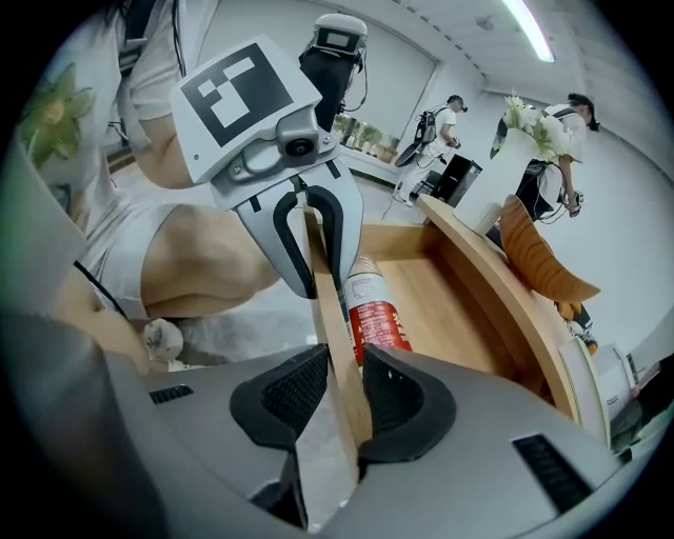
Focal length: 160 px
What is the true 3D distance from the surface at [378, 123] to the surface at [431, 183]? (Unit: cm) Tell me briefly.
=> approx 130.4 centimeters
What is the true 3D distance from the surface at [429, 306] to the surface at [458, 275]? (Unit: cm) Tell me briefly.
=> approx 13.6 centimeters
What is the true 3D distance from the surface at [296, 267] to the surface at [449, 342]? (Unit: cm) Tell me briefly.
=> approx 22.5 centimeters
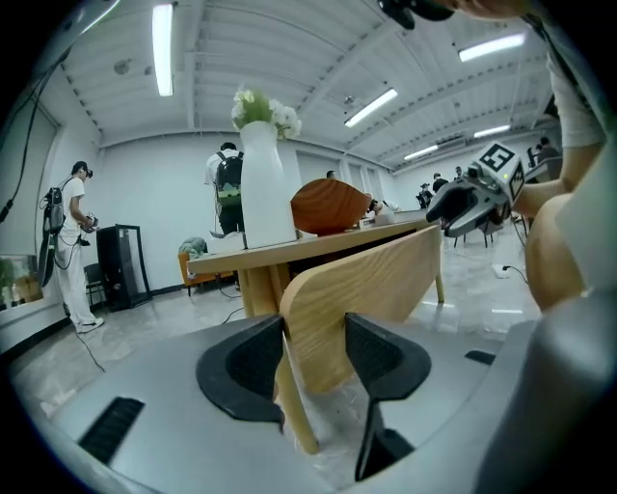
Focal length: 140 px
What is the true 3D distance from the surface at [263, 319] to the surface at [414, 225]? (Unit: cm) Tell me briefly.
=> approx 32.2 centimeters
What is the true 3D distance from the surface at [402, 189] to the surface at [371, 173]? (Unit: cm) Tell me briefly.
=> approx 140.5 centimeters
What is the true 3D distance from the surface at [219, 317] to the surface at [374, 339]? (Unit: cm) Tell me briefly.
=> approx 122.7 centimeters
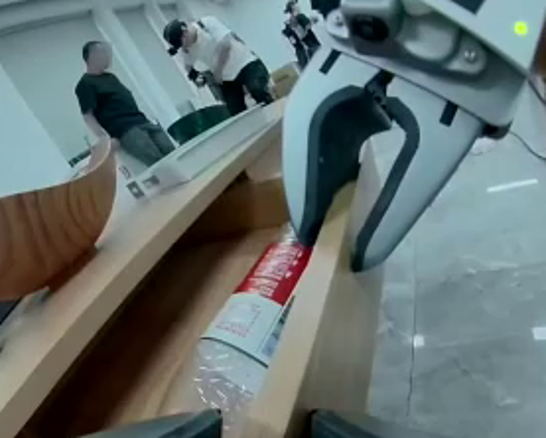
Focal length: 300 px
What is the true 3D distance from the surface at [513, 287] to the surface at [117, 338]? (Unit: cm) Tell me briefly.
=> approx 68.7 centimeters
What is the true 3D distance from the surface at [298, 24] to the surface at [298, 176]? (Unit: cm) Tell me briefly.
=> approx 499.6 centimeters
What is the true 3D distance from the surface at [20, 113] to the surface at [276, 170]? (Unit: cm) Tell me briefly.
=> approx 290.2 centimeters
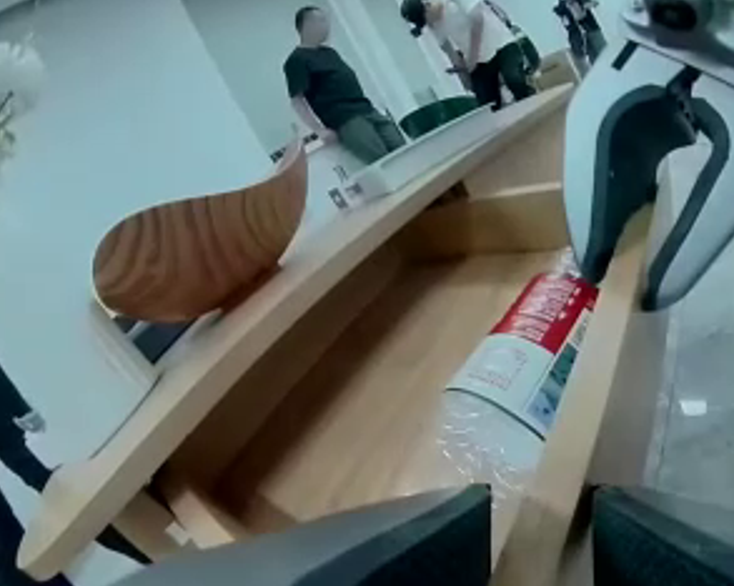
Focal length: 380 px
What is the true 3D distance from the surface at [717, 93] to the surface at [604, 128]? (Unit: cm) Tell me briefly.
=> approx 5.1 centimeters
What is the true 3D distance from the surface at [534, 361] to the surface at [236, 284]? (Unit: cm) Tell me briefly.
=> approx 26.1 centimeters
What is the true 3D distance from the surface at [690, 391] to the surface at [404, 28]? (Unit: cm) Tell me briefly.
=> approx 465.7 centimeters
